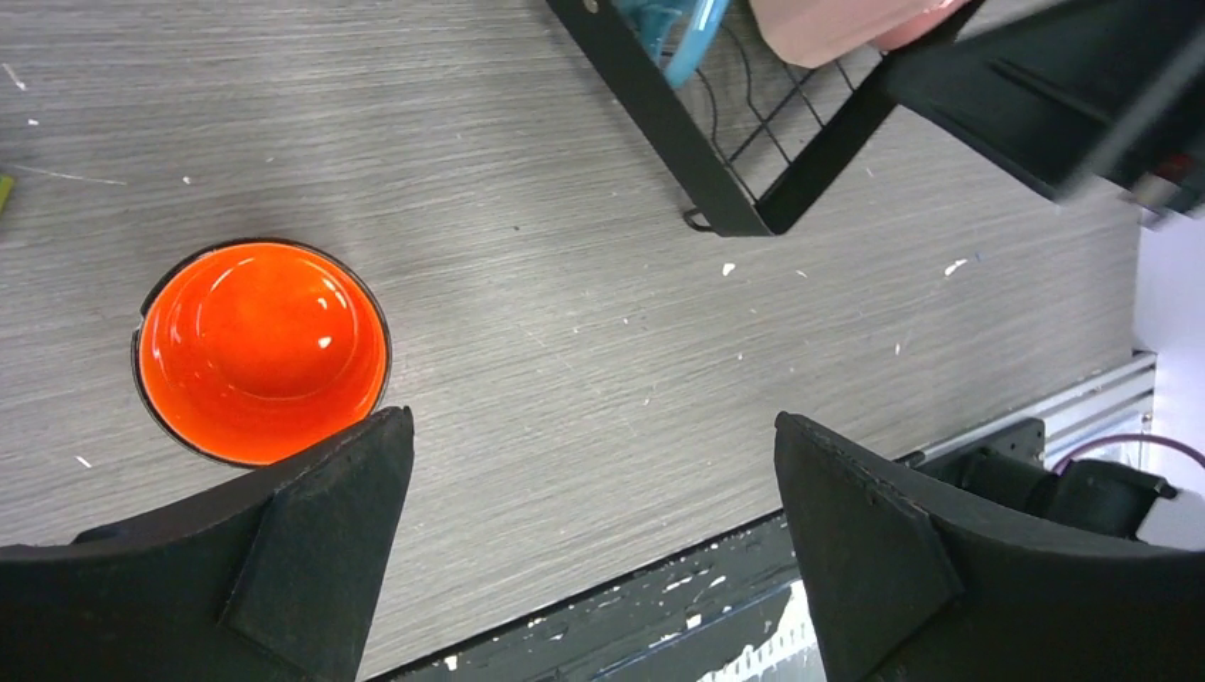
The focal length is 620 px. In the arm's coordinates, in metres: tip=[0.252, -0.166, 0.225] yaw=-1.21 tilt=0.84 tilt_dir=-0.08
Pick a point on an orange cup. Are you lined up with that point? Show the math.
Orange cup: at (262, 337)
Spot straight below the gripper: (429, 330)
Gap right in the picture ≈ -0.081 m
Gap up in the picture ≈ 0.001 m
Picture right, in the arm's axes = (cos(yaw), sin(yaw)) = (cos(-1.21), sin(-1.21)) = (0.353, -0.936)
Picture up, in the arm's axes = (-sin(yaw), cos(yaw)) = (0.936, 0.353)
Move = gap right × picture right + gap up × picture up = -0.081 × (0.353, -0.936) + 0.001 × (0.936, 0.353) = (-0.028, 0.076) m
Target = tip + move = (0.252, -0.166) + (-0.028, 0.076) = (0.224, -0.090) m
Length of the move = √((-0.028)² + 0.076²) = 0.081 m
Lined up (within 0.02 m)? 0.081 ≥ 0.02, so no
